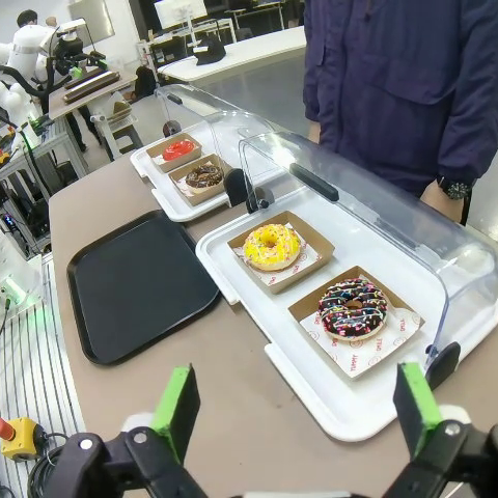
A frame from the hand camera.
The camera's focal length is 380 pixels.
<question>If a caption for this image read 'the sprinkled chocolate donut @ (356, 322) is on the left, the yellow donut @ (273, 244) is on the right', would the caption contain an error?</question>
<answer>yes</answer>
<question>If you cut the photo in half but wanted to keep the sprinkled chocolate donut @ (356, 322), which half would you keep, left or right?</question>
<answer>right</answer>
